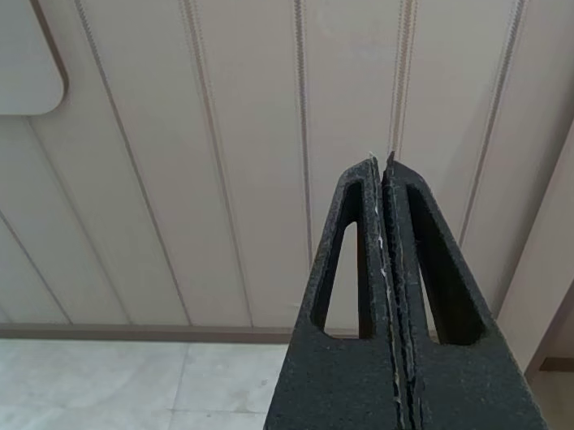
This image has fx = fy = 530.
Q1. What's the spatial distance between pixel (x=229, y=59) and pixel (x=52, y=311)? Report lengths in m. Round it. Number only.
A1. 0.69

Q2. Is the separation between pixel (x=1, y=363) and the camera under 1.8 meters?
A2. Yes.

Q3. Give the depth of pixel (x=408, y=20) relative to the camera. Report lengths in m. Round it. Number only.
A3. 0.57

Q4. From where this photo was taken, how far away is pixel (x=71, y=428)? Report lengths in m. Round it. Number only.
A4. 1.01

